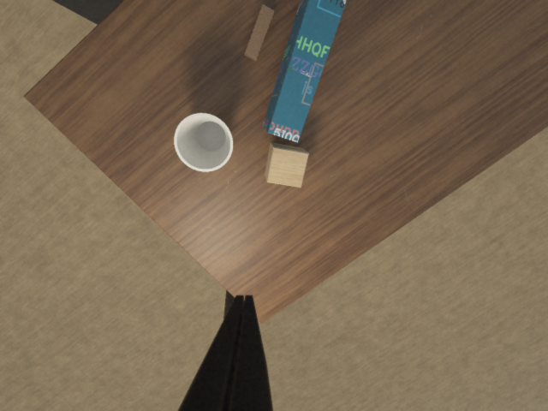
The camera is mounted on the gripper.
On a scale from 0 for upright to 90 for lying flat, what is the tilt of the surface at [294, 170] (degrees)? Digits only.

90

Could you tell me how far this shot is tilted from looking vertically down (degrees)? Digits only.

21

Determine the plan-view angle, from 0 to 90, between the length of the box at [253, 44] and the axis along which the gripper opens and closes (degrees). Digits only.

65

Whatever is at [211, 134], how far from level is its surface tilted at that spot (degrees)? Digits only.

0

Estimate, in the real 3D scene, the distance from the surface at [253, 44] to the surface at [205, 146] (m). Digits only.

0.154

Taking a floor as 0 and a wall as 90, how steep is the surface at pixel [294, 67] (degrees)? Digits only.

0

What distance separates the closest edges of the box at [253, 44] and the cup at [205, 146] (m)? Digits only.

0.092

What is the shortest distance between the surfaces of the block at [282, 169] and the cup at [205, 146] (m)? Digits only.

0.057

